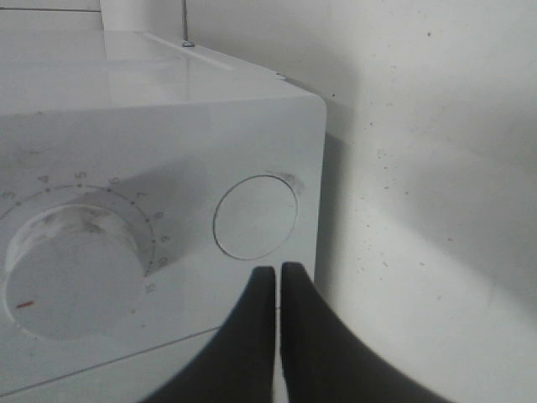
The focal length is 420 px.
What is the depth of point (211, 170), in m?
0.14
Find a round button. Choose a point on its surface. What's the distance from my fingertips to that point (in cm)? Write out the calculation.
Where the fingertips would meet: pixel (269, 294), depth ≈ 12.0 cm
Round button: pixel (256, 217), depth ≈ 15.6 cm
Forward = object depth − fingertip depth = 15.6 − 12.0 = 3.6 cm
Right of the fingertips ≈ -0.5 cm
Down from the fingertips ≈ -2.0 cm
Distance = √(forward² + right² + down²) = √(3.6² + (-0.5)² + (-2.0)²) = 4.1 cm
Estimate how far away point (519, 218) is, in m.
0.11
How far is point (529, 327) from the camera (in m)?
0.11
